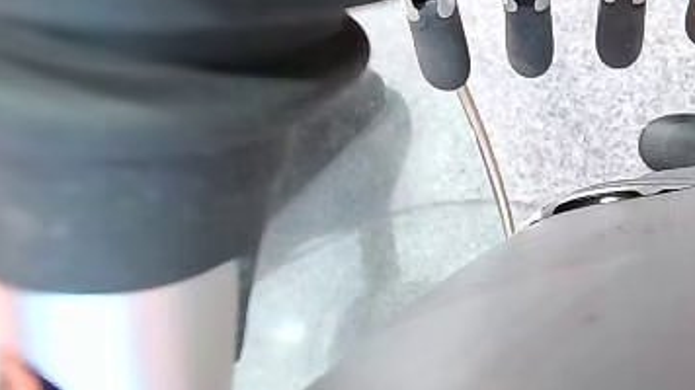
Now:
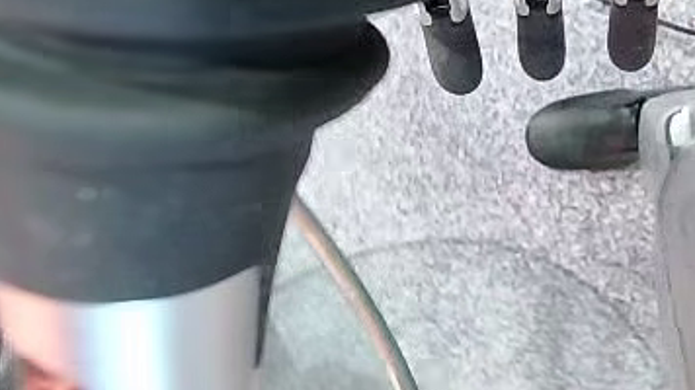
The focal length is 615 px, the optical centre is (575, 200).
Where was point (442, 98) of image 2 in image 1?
[577, 88]
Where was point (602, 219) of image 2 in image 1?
hidden
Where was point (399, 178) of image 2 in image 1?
[523, 147]
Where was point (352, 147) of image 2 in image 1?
[493, 111]
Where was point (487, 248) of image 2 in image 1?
hidden
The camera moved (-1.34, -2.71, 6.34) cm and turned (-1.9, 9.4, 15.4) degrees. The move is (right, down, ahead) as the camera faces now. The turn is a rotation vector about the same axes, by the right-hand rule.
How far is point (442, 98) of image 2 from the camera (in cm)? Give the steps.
Match in image 1: (577, 88)
Lens distortion: small
Without the rotation = (577, 88) rotated by (1.9, -9.4, -15.4) degrees = (443, 82)
Disparity in y = 82 - 98 = -16 px
Pixels from centre = 82 - 200 = -118 px
Depth = (focal length * move down - pixels from centre * move ahead) / disparity = (615 * (-2.71) - (-118) * 6.34) / (-16) = (-1666.65 - (-748.12)) / (-16) = -918.53 / (-16) = 57.4 cm
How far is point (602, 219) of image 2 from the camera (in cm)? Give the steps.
Match in image 1: hidden, so can't triangulate
Depth by eye: about 58.6 cm
